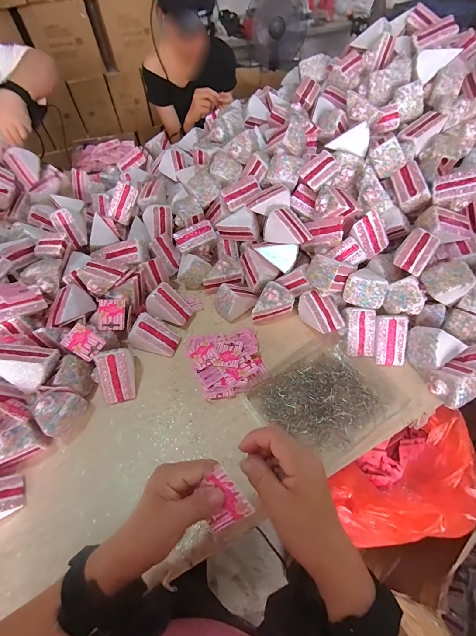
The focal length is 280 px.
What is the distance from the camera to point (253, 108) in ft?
2.53

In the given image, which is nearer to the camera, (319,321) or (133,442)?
(133,442)

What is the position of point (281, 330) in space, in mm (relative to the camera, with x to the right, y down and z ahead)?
(92, 26, 595)

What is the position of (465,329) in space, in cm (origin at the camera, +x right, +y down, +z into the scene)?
(42.3, 2.1, 52.8)

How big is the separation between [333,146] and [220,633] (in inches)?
33.39

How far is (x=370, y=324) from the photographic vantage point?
0.54 metres

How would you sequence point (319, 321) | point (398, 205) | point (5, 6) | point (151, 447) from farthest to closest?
point (5, 6) → point (398, 205) → point (319, 321) → point (151, 447)

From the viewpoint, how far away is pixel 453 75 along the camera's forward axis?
672 mm

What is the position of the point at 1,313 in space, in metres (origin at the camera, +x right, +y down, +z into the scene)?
(-0.424, -0.008, 0.510)

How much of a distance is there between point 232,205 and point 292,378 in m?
0.39

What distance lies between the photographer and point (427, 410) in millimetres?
488

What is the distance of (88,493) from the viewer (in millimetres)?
440

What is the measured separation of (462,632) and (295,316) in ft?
3.83

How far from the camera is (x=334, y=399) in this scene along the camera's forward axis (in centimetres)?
49.1

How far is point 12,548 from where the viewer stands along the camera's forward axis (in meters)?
0.40

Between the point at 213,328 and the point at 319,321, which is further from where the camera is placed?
the point at 213,328

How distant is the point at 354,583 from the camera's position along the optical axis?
22.0 cm

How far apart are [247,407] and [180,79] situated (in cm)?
135.9

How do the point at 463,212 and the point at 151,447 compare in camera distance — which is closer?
the point at 151,447

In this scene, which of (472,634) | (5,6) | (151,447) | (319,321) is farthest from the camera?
(5,6)

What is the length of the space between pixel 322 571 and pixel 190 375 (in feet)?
1.18

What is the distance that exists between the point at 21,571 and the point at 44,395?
0.23m

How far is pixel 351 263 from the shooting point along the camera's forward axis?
1.847ft
